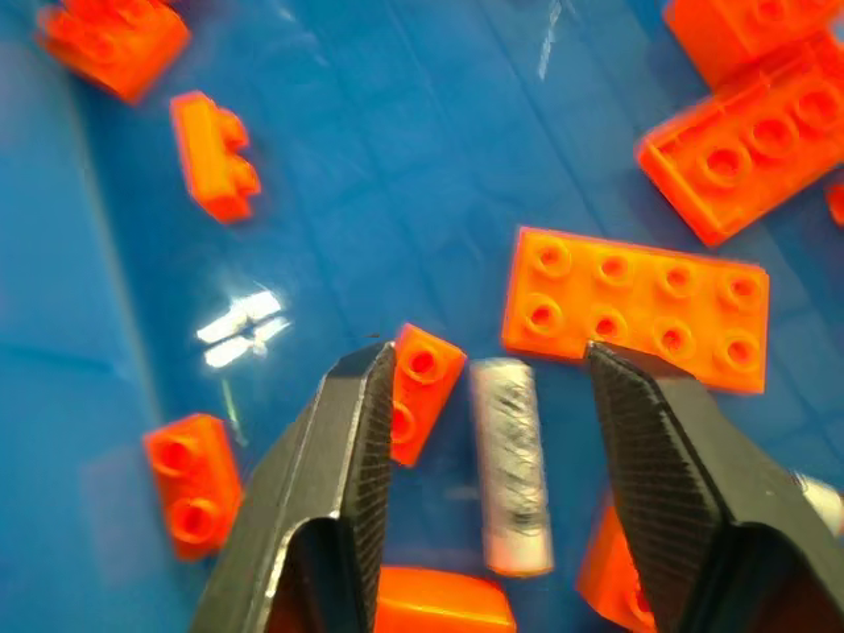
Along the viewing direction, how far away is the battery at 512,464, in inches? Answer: 4.7 inches
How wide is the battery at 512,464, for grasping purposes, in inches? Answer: 0.6 inches
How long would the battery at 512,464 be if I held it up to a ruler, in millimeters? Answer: 49 millimeters
